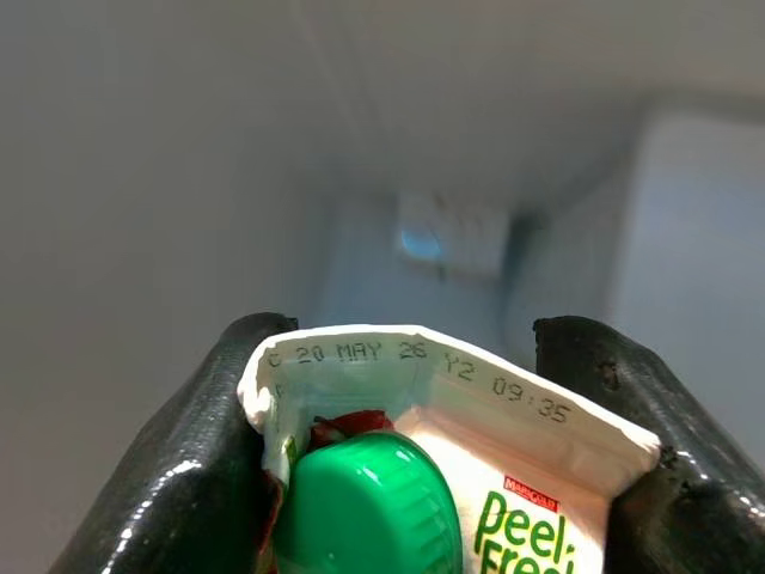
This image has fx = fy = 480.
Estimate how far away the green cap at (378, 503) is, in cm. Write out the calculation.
Physical span ≈ 2.3 cm
Endpoints: (285, 503), (453, 503)
Span in pixels = 453 − 285 = 168 px
Distance from the camera = focal length × physical span ÷ span in pixels = 480 × 2.3 ÷ 168 = 6.6 cm
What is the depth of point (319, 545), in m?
0.063
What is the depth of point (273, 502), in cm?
6.6
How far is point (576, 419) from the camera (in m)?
0.061
